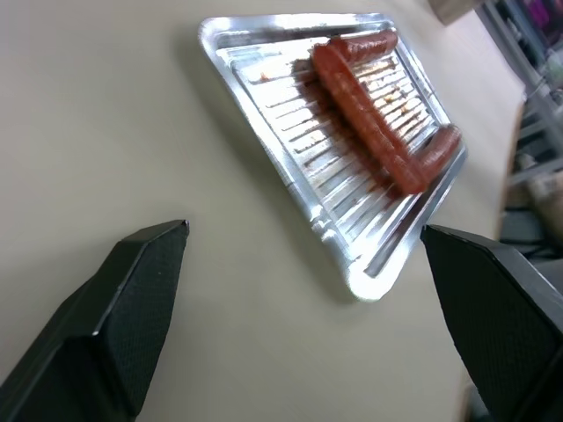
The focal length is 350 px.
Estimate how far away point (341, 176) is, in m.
0.178
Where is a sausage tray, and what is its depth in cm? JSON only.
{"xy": [370, 229], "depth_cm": 17.5}
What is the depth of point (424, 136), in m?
0.256
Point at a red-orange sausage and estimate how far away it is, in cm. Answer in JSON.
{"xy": [436, 154], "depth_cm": 22.5}
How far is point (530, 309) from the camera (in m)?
0.060
